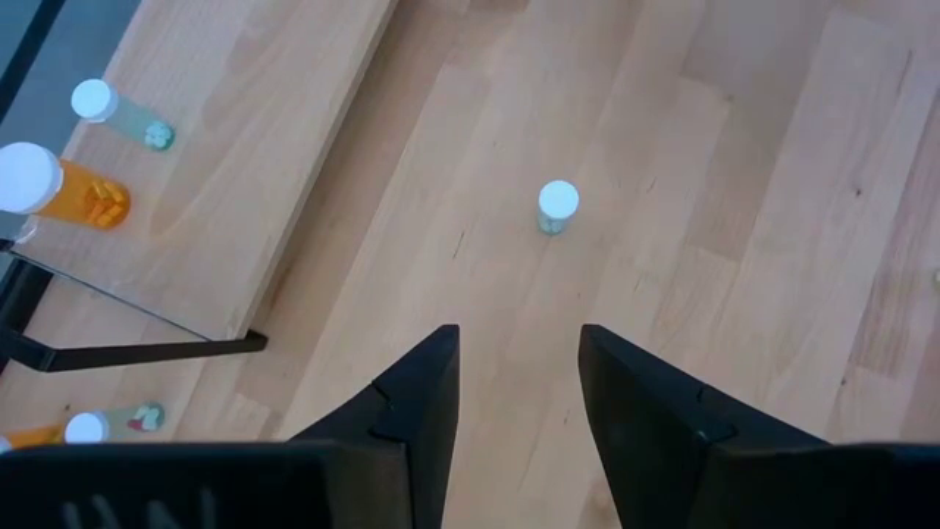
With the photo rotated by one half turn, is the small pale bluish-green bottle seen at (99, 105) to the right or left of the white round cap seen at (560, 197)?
right

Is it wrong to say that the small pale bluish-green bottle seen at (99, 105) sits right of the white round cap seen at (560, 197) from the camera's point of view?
yes

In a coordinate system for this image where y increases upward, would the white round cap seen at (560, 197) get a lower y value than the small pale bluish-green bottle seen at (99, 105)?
yes

